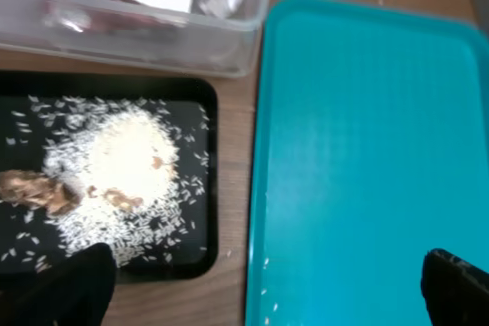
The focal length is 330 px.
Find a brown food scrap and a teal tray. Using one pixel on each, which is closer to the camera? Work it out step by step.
Brown food scrap: pixel (25, 187), depth: about 27.7 cm
Teal tray: pixel (381, 186), depth: about 36.2 cm
Depths: 27.7 < 36.2
Closer: brown food scrap
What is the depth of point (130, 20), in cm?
31.1
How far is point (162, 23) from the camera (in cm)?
31.6
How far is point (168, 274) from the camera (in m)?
0.303
